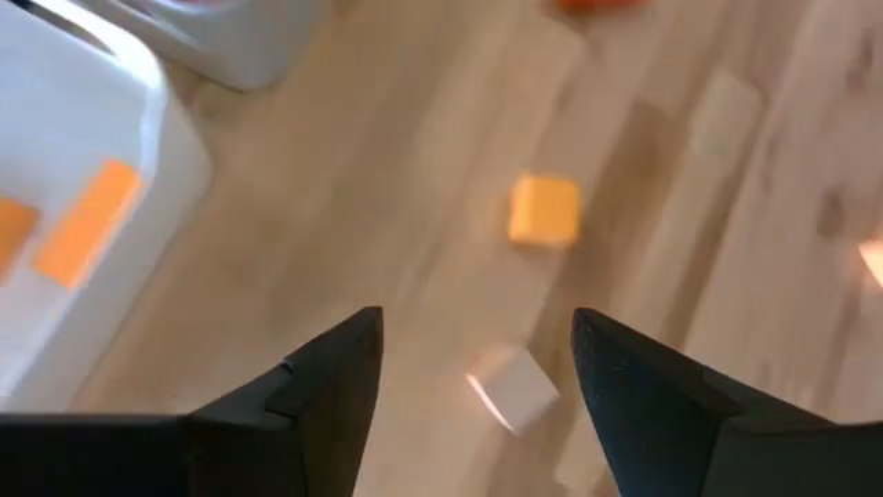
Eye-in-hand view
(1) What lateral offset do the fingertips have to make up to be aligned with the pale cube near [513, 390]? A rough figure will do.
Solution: Right: 2cm.
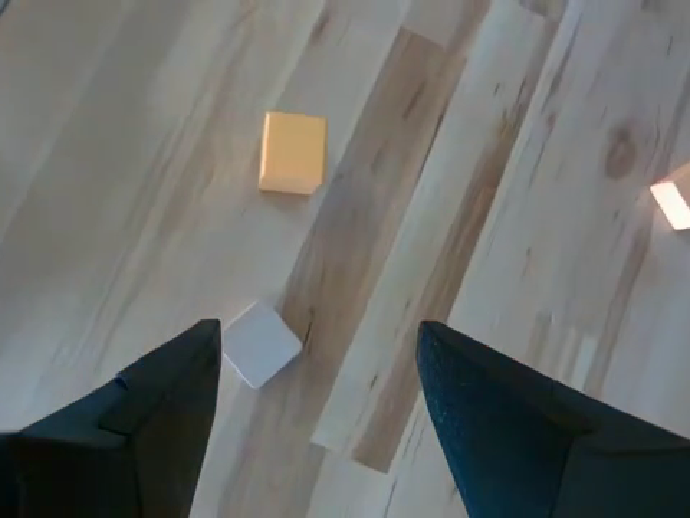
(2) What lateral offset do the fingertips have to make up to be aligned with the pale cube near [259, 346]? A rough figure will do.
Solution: Left: 2cm.
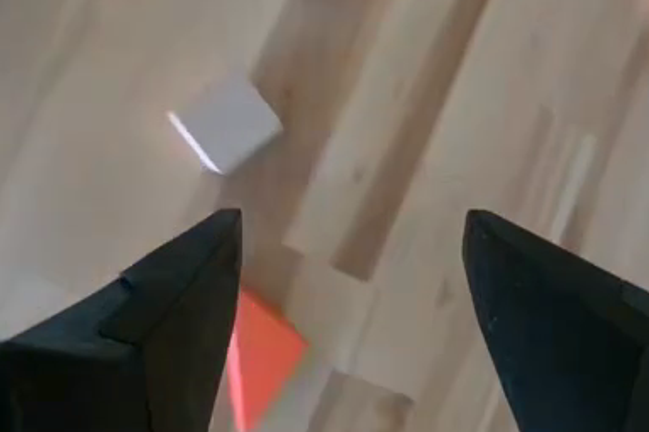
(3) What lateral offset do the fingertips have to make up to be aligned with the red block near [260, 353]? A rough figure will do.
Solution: Left: 3cm.
